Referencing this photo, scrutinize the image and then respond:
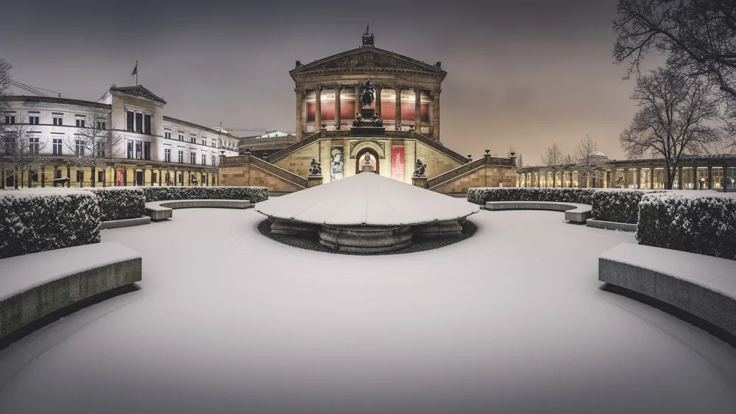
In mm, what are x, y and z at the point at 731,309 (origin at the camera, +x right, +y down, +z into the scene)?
(3499, 989, 2934)

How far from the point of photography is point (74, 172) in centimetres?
4341

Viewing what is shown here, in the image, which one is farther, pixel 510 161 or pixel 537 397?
pixel 510 161

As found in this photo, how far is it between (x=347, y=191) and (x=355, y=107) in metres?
42.7

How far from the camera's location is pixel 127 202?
10820mm

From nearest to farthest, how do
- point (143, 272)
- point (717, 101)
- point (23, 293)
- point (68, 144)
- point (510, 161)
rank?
point (23, 293) → point (143, 272) → point (717, 101) → point (510, 161) → point (68, 144)

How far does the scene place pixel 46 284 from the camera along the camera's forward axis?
324cm

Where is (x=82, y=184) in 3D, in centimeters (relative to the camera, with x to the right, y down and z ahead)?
(-3946, -310, 4203)

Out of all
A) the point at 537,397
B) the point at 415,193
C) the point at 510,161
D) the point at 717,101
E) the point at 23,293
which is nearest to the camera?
the point at 537,397

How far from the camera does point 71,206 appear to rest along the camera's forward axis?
511 cm

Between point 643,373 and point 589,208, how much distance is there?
12127mm

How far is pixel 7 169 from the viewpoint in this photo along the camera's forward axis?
126 feet

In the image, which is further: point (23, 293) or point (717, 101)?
point (717, 101)

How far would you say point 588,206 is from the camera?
13250 mm

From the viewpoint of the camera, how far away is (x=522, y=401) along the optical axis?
230cm

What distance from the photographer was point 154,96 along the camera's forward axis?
51.8m

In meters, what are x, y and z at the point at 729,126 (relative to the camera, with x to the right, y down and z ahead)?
(21.65, -4.83, 18.27)

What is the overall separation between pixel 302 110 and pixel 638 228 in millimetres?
49541

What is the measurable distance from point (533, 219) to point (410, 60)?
141 ft

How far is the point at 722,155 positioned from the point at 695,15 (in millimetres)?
51043

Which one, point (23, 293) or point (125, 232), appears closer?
point (23, 293)

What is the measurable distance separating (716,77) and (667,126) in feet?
56.3

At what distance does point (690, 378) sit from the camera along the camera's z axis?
8.36ft
